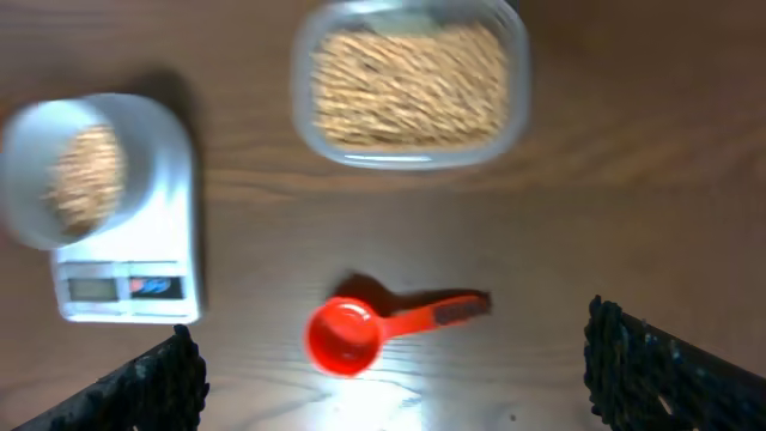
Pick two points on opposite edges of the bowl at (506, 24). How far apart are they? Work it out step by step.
True span ≈ 16.6 cm
Edge pixels: (292, 85), (529, 85)
Apparent span = 529 - 292 = 237 px
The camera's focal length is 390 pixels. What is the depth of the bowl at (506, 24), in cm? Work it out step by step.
Depth = focal length · true span / apparent span = 390 · 16.6 / 237 = 27.3 cm
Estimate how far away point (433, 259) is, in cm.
34.0
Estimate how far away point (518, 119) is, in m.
0.256
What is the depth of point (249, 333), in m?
0.373
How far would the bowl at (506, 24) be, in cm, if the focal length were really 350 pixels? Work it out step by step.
Depth = focal length · true span / apparent span = 350 · 16.6 / 237 = 24.5 cm
